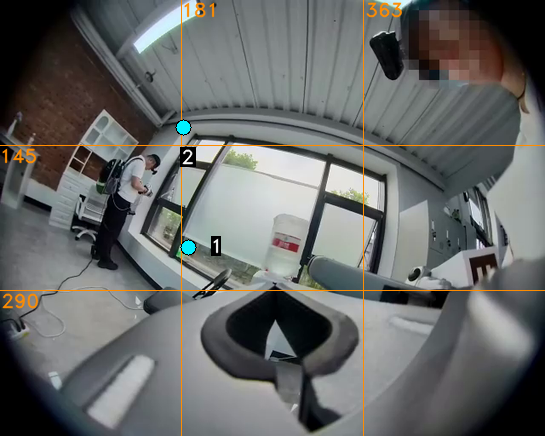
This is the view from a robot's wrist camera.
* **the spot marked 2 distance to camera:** 1.79 meters
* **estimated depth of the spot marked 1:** 1.57 meters
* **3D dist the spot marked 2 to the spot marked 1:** 2.14 meters
